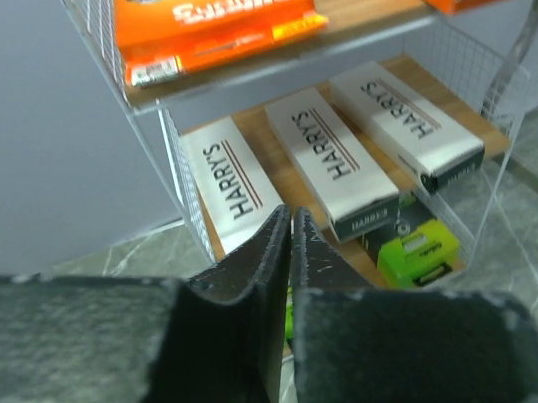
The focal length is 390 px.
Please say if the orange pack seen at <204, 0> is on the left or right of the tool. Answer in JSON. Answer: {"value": "left"}
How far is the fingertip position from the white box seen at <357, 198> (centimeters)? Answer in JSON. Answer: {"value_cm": 15.8}
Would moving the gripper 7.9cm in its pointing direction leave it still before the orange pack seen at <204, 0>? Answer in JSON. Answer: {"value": true}
